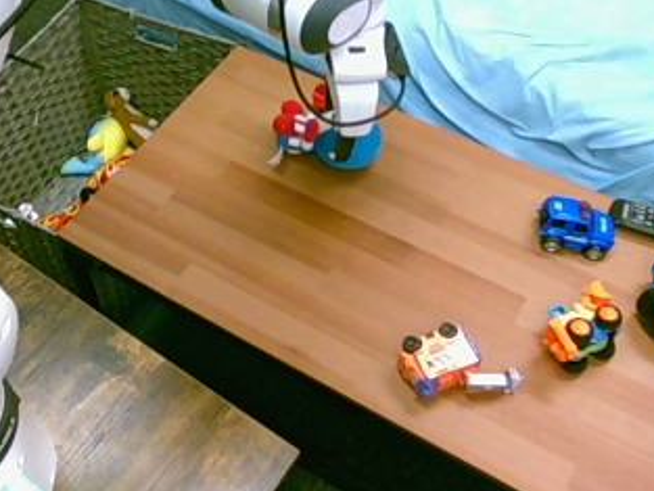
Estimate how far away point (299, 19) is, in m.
0.872
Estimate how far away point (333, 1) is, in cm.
86.5
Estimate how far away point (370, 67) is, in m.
0.965
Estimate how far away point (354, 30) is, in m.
0.907
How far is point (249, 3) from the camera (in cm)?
90.4
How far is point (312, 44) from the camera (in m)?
0.883
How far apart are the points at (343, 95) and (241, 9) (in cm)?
16.3
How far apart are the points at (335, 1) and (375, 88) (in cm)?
15.5
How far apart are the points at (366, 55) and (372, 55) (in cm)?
0.7
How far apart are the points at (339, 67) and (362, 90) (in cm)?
4.2
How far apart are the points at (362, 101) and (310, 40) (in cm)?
14.1
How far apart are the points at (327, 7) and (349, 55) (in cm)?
12.0
